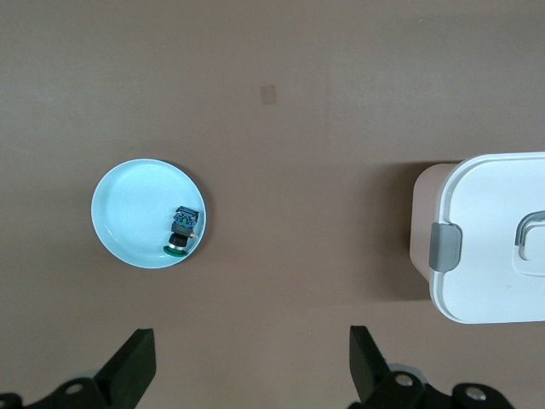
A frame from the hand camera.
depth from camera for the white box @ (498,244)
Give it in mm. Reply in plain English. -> The range from the camera to the white box @ (498,244) is 429 millimeters.
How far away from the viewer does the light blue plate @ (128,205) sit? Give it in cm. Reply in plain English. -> The camera sees the light blue plate @ (128,205) at a depth of 54.7 centimeters.
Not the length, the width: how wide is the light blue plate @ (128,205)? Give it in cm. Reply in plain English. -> Width-wise, the light blue plate @ (128,205) comes in at 18.7 centimeters.
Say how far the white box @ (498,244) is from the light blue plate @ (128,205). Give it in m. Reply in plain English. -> A straight line from the white box @ (498,244) to the light blue plate @ (128,205) would be 0.552 meters long.
